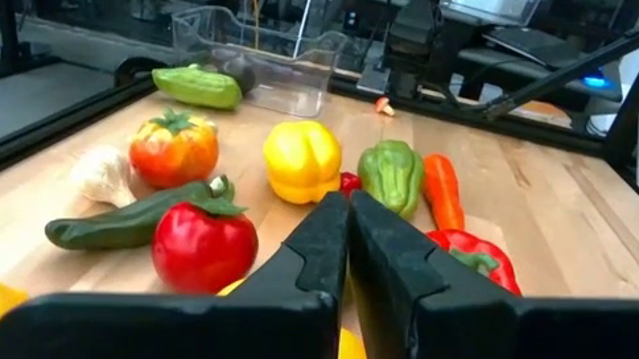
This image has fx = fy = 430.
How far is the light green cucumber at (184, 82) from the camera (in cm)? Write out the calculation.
Physical size: about 12.8 cm
Opposite edges: (152, 76), (242, 94)
Size in pixels = sqrt((242 - 152)^2 + (94 - 76)^2) = 92 px
Depth = focal length * physical size / size in pixels = 430 * 12.8 / 92 = 59.8 cm
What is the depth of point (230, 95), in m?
0.597
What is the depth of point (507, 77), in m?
1.027
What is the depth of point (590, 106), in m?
0.944
